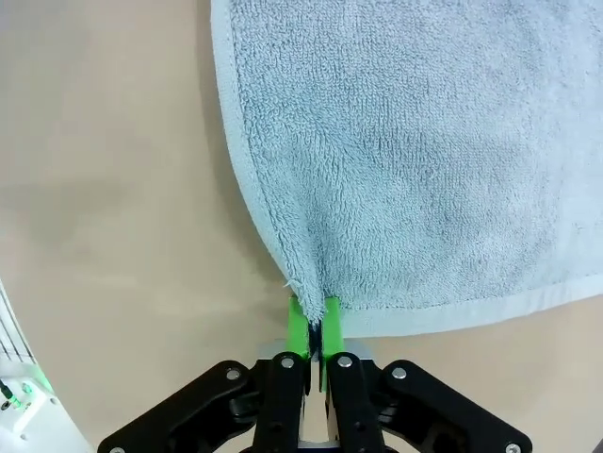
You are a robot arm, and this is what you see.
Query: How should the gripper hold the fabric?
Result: Pinch a corner firmly and lift slowly
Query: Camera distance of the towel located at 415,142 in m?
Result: about 0.129m
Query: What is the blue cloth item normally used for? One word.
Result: Drying
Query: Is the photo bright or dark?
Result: Bright
